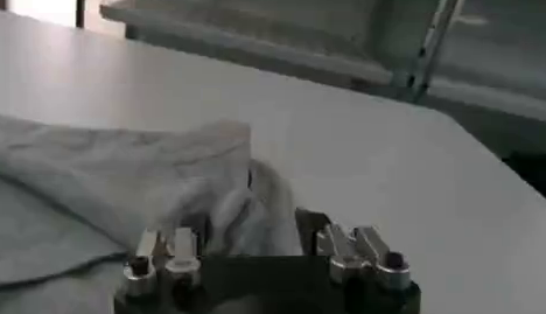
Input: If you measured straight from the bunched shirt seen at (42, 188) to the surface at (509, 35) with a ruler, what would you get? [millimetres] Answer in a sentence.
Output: A string stretched from the bunched shirt seen at (42, 188) to the surface at (509, 35) would measure 1725 mm.
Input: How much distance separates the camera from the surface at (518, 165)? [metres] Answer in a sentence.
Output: From the viewpoint of this photo, the surface at (518, 165) is 1.449 m away.
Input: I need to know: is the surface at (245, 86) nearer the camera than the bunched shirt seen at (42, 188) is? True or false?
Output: False.
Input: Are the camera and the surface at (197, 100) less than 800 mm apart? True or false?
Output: True.
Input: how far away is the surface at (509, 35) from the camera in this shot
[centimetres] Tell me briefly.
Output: The surface at (509, 35) is at a depth of 151.9 cm.
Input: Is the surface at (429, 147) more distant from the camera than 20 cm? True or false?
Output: True.
